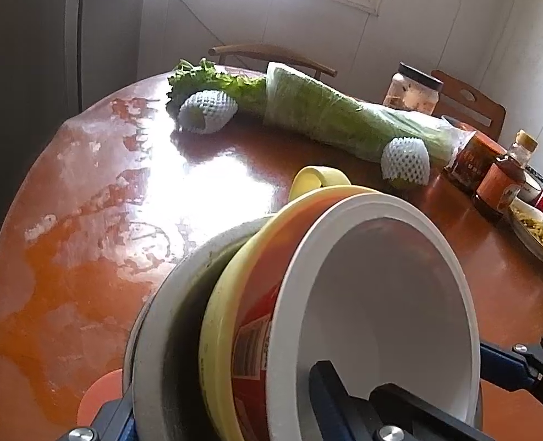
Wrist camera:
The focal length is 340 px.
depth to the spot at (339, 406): 8.5 cm
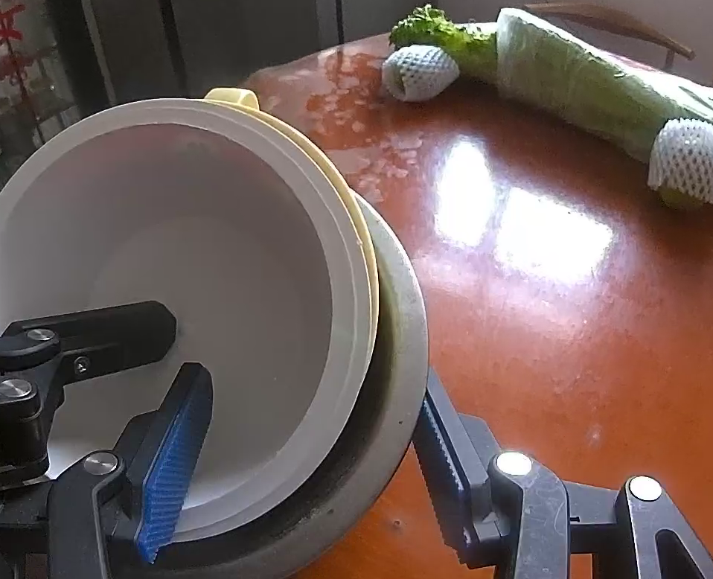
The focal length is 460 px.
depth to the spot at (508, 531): 7.0 cm
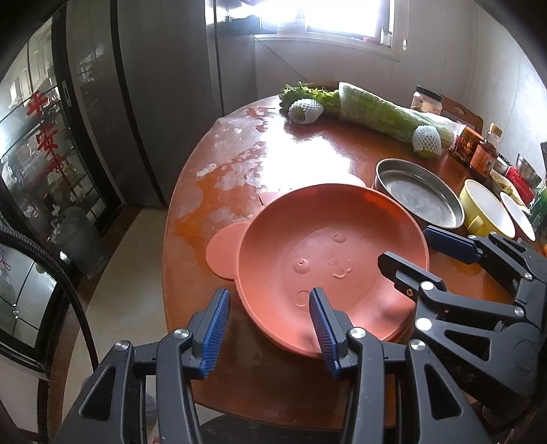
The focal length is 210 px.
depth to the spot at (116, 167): 103.8 cm
